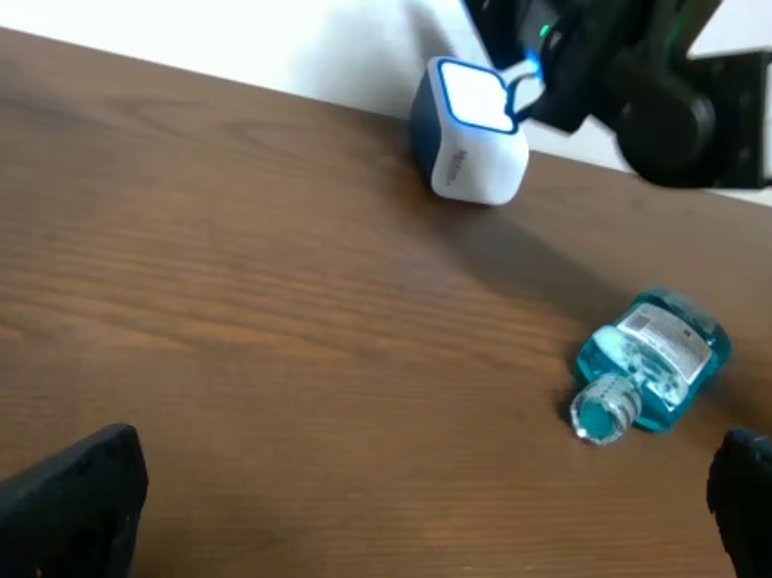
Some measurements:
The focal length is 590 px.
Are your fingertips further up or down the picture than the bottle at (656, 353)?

down

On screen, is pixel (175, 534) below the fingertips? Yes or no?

yes

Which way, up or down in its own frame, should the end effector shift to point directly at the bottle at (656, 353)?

down

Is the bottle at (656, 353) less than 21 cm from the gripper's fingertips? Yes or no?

no

